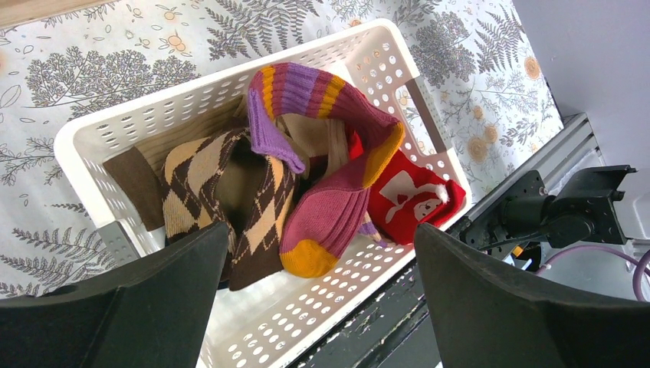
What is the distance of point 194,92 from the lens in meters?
0.235

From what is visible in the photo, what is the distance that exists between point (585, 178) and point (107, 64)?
507 millimetres

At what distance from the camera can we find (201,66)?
0.315 meters

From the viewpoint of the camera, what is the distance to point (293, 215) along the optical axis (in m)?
0.280

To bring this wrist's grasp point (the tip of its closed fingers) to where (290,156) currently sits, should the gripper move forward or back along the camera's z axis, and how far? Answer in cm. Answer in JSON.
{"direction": "forward", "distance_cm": 8.4}

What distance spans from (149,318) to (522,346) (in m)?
0.088

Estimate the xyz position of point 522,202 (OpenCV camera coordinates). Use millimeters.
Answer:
(267, 20, 447)

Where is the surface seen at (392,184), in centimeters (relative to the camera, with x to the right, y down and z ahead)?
(6.8, -0.3, 34.6)

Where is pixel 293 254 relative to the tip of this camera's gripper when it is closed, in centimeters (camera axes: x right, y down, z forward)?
(-2.8, 4.3, 15.6)

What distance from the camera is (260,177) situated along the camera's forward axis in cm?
24.7

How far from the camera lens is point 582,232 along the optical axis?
0.360 meters

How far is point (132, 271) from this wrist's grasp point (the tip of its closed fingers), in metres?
0.079

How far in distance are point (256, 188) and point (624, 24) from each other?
648 millimetres

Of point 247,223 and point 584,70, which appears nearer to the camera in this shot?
point 247,223

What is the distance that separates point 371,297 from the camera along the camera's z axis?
375 millimetres

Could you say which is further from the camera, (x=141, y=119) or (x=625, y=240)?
(x=625, y=240)

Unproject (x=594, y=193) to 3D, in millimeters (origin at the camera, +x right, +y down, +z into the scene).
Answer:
(288, 7, 351)

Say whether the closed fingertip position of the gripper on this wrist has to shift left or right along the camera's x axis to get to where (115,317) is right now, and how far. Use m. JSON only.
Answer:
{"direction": "left", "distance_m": 0.043}

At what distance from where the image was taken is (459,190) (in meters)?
0.307

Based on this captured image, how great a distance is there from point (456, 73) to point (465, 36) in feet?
0.226

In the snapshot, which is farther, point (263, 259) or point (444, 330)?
point (263, 259)

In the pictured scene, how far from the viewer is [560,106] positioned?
2.108 ft

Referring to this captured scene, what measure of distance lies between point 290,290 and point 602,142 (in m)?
0.666

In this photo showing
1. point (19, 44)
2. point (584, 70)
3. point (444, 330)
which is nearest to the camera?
point (444, 330)

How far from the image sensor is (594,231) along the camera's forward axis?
35.9 cm

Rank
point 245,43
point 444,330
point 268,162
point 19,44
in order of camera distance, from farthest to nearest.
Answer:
point 245,43 > point 19,44 > point 268,162 > point 444,330

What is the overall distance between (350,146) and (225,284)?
166 mm
